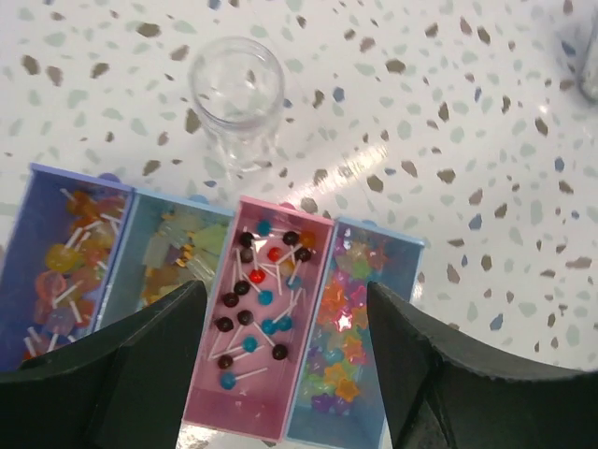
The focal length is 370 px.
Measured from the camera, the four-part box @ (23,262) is 27.0 cm away.
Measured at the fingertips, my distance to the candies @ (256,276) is 18.6 cm.
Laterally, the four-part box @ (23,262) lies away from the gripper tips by 20.2 cm left.
